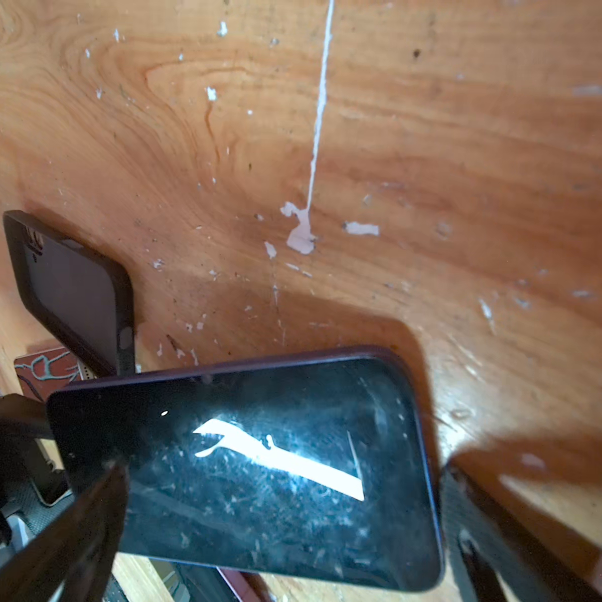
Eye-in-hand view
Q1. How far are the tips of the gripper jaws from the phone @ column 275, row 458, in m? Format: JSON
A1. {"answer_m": 0.012}

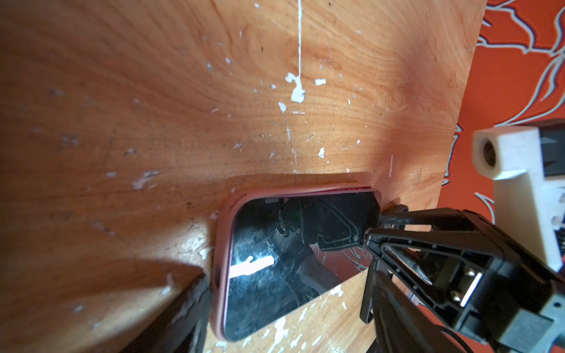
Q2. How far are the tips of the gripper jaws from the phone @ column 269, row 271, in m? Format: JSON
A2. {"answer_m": 0.016}

